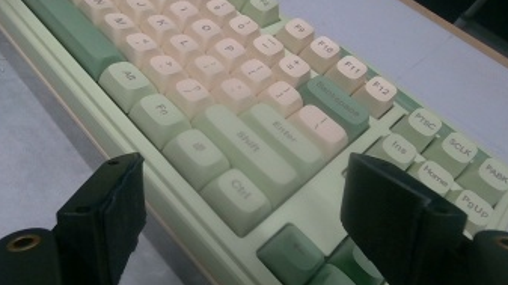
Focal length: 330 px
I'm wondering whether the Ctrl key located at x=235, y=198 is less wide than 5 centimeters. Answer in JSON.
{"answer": true}
